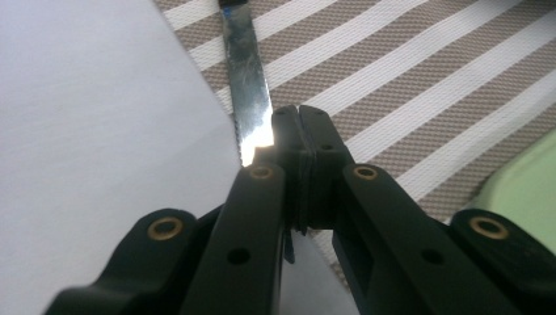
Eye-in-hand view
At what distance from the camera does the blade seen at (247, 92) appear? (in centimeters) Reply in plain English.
I'd say 11.3 centimeters.

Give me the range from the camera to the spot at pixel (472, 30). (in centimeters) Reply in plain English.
12.6 centimeters or so.

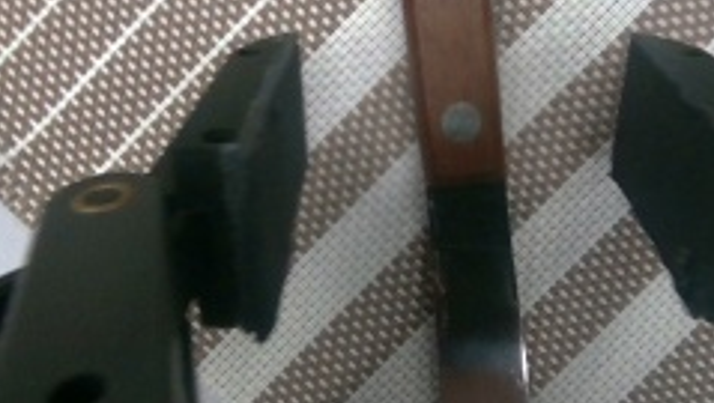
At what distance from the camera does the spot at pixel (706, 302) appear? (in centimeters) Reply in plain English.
I'd say 7.3 centimeters.

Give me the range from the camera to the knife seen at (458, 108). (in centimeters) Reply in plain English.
9.2 centimeters or so.

